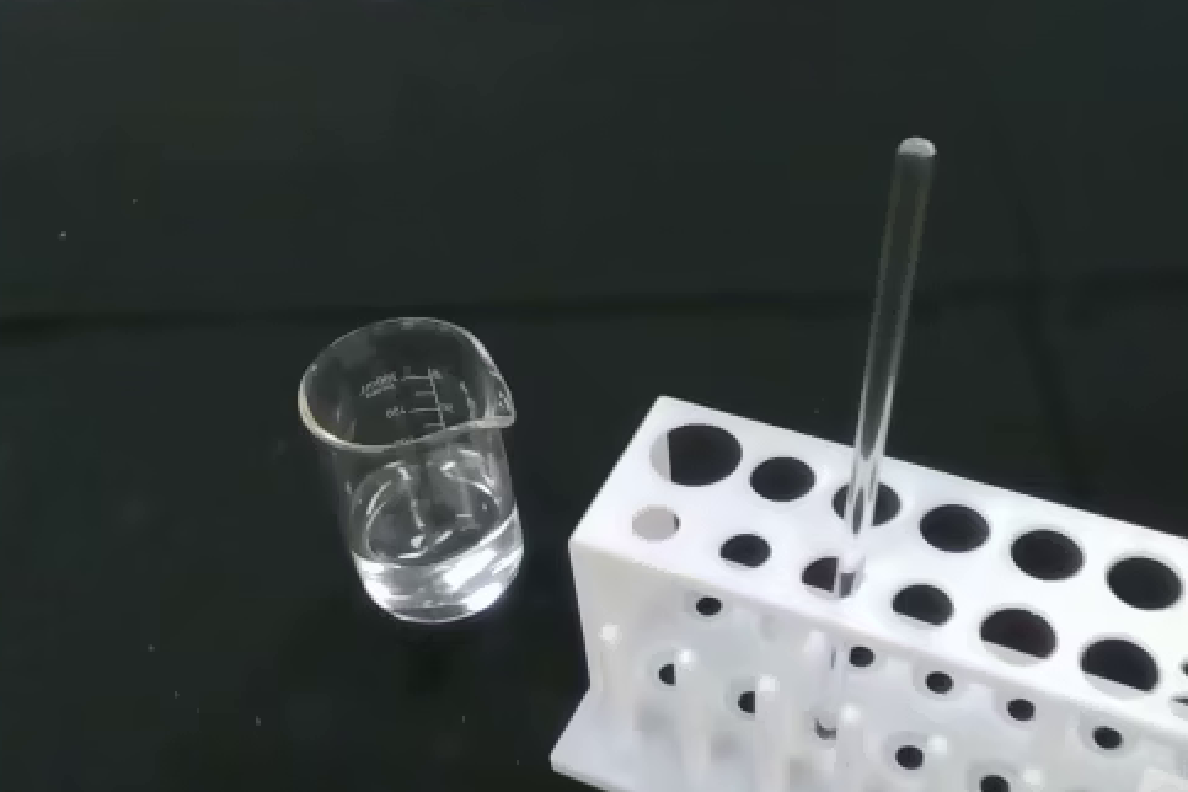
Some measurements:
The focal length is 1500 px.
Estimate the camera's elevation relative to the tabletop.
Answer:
The lens's height over the tabletop is 45.0 cm.
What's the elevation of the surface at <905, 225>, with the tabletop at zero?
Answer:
Measured up from the tabletop, the surface at <905, 225> is at 22.7 cm.
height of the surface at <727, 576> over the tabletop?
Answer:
Relative to the tabletop, the height of the surface at <727, 576> is 8.9 cm.
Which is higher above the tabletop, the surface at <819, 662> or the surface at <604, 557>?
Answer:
Of the surface at <819, 662> and the surface at <604, 557>, the surface at <604, 557> is higher.
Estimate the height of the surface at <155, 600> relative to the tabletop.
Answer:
Relative to the tabletop, the height of the surface at <155, 600> is 0.0 cm.
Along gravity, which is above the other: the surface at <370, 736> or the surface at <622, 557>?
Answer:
Of the surface at <370, 736> and the surface at <622, 557>, the surface at <622, 557> is higher.
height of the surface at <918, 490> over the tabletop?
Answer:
Relative to the tabletop, the height of the surface at <918, 490> is 8.9 cm.
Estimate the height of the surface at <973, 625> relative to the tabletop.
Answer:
Relative to the tabletop, the height of the surface at <973, 625> is 9.0 cm.
